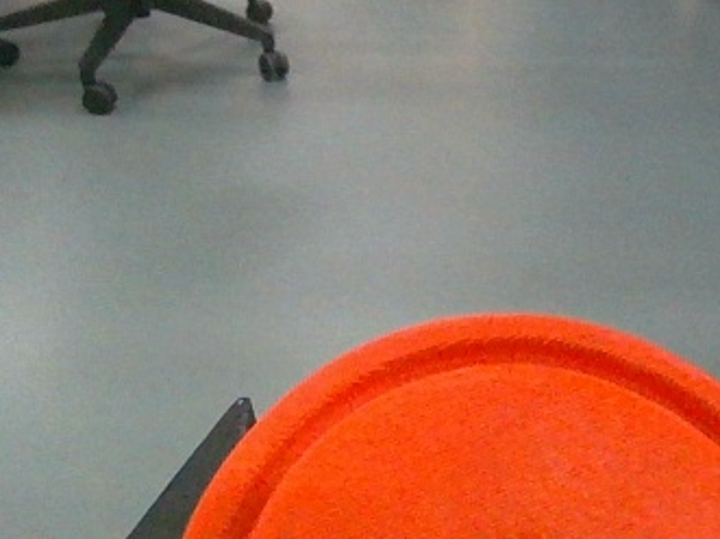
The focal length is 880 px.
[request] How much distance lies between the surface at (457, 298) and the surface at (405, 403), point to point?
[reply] About 1094 millimeters apart.
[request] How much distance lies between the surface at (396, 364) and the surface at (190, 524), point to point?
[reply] About 20 millimeters apart.
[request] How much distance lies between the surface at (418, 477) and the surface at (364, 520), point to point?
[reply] About 5 millimeters apart.
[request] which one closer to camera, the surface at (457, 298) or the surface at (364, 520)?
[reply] The closer one is the surface at (364, 520).
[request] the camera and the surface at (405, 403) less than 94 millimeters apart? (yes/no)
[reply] Yes
